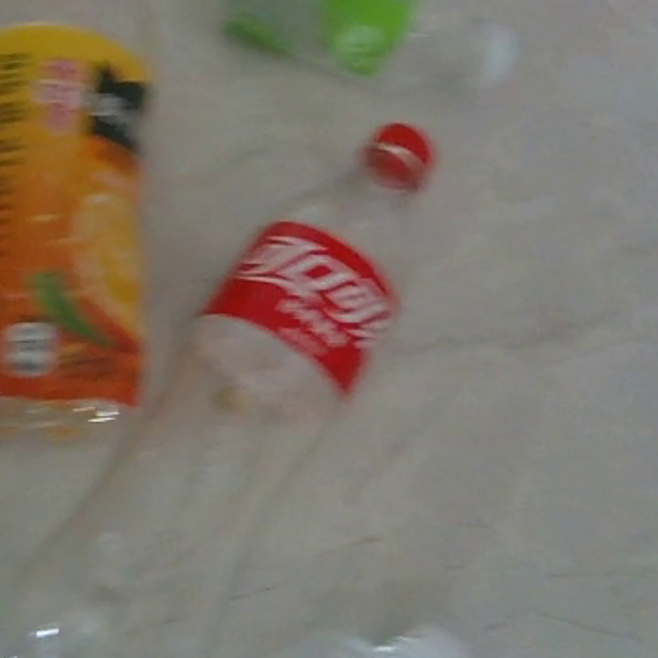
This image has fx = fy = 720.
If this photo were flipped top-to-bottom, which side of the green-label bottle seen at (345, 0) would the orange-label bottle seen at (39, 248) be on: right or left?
left

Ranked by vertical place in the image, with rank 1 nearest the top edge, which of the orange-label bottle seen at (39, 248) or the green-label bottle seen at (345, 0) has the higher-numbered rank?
the orange-label bottle

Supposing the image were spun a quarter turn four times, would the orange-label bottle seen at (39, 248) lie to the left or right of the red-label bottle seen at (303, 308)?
left

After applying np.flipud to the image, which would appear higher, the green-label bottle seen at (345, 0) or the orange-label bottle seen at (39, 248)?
the orange-label bottle

